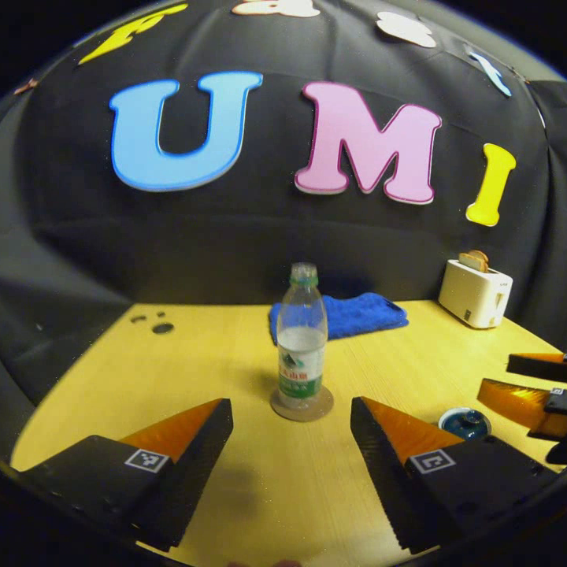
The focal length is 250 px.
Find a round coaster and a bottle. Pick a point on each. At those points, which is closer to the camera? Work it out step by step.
Round coaster: pixel (319, 406), depth ≈ 35.9 cm
Bottle: pixel (302, 324), depth ≈ 28.3 cm
Compare the depths: 28.3 < 35.9
Closer to the camera: bottle
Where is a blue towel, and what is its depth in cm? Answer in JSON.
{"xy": [365, 313], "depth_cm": 64.1}
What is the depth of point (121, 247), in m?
0.508
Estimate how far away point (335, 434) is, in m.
0.306
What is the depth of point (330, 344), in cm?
54.7
